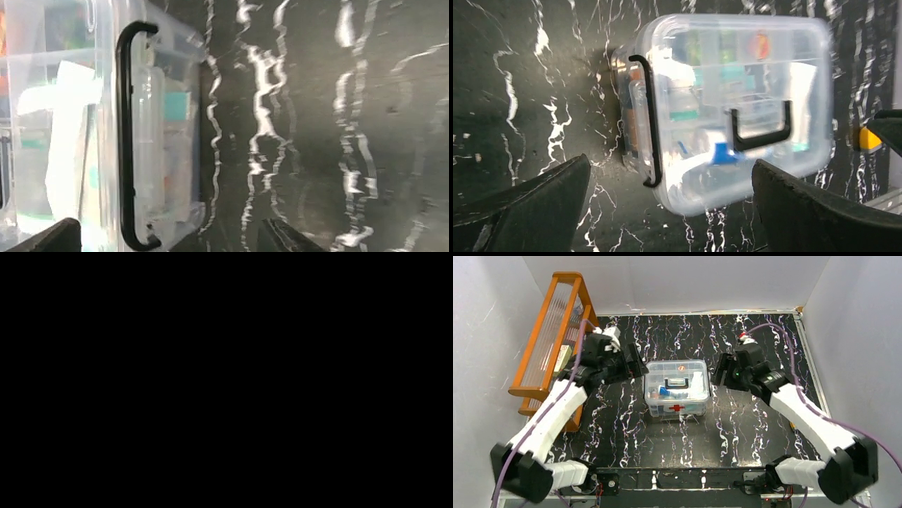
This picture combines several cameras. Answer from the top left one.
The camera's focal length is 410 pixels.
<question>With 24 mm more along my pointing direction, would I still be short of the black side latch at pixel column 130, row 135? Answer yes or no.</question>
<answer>yes</answer>
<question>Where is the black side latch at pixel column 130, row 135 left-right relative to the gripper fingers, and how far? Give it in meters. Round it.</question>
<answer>Approximately 0.02 m to the left.</answer>
